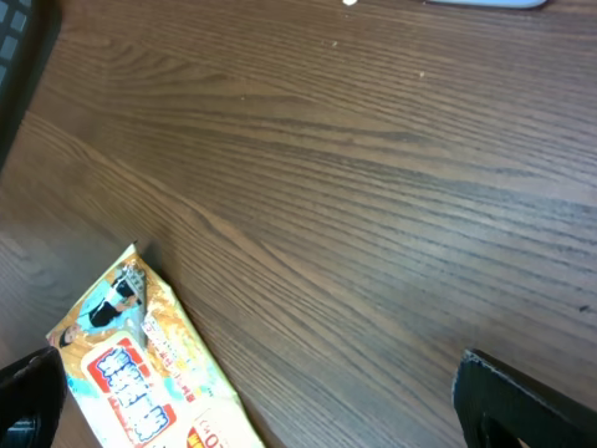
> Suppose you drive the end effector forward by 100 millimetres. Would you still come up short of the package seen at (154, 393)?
yes
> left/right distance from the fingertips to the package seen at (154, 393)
87 millimetres left
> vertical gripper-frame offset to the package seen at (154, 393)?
198 millimetres down
